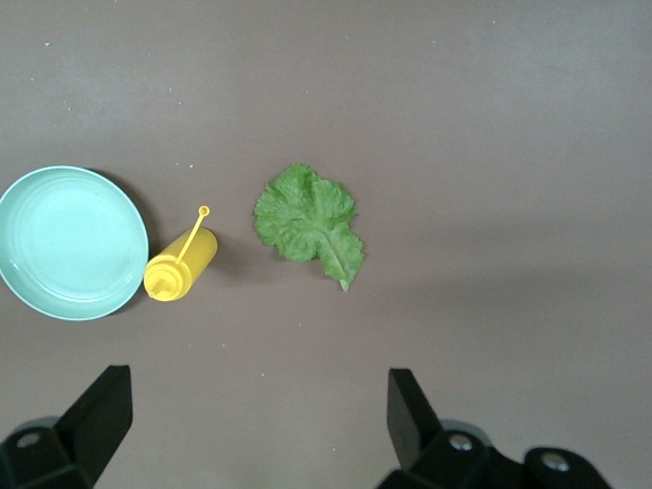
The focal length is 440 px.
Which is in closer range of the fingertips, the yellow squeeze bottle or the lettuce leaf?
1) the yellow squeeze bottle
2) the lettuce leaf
1

